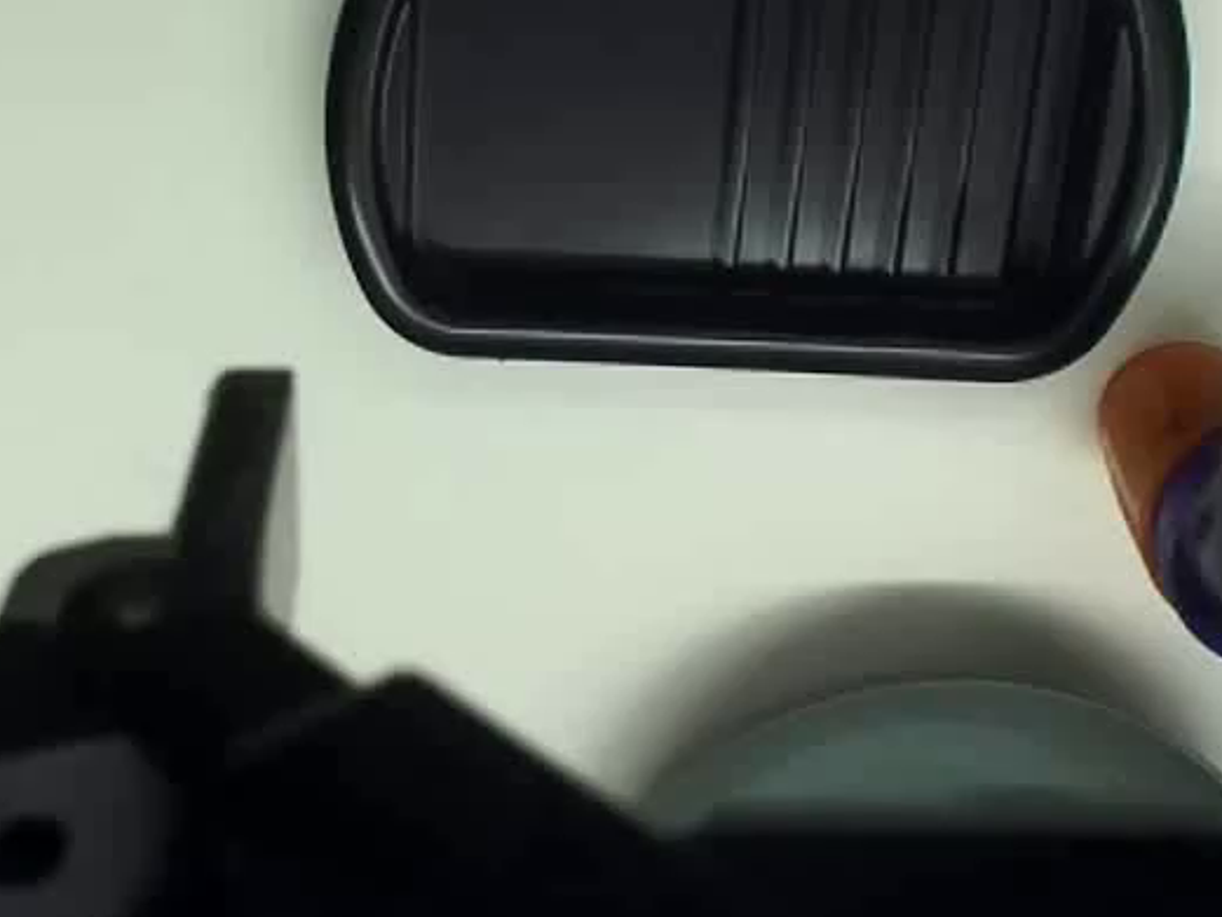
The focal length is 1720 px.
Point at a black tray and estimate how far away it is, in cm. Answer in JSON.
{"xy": [575, 99], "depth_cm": 54.6}
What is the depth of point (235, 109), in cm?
55.7
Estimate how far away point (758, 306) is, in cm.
55.6
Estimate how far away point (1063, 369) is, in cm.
56.8
